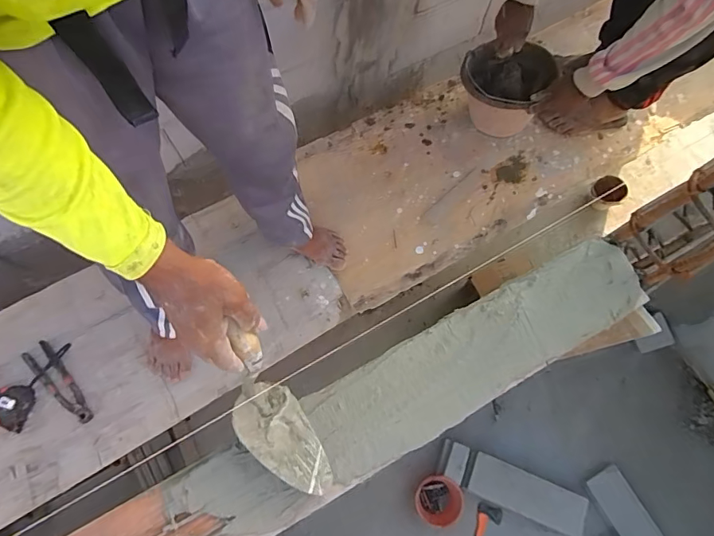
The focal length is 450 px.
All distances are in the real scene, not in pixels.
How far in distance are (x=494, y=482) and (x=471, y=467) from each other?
6.17 inches

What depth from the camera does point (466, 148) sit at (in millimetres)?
1229

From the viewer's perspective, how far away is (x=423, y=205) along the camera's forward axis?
1.17 metres

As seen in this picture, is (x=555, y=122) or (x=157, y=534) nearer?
(x=157, y=534)

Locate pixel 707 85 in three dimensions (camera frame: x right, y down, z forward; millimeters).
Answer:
(1039, -543, 1319)

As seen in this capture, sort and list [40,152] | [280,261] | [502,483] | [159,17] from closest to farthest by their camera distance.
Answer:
1. [40,152]
2. [159,17]
3. [280,261]
4. [502,483]

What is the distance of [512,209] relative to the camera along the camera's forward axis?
117.0 cm

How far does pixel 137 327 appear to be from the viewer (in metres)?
1.05

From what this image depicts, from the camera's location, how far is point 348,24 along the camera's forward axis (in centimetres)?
117.7

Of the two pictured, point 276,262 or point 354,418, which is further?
point 276,262

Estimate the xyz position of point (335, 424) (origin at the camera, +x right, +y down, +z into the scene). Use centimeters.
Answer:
(-2.4, 17.5, 51.3)

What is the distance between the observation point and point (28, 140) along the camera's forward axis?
31.4 centimetres

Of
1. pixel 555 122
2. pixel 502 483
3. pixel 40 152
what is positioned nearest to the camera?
pixel 40 152

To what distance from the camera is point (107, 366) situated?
40.03 inches

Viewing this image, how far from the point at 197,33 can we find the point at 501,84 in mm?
900

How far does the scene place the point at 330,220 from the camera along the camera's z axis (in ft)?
3.81

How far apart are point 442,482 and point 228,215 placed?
6.893 feet

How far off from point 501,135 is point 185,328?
1098 mm

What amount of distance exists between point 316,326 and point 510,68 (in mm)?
846

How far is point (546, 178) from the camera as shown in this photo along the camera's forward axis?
120.4 cm

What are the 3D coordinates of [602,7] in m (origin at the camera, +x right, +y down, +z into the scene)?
(0.800, -0.851, 1.438)

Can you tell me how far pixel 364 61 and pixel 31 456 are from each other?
50.48 inches

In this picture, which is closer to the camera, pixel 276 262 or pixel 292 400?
pixel 292 400
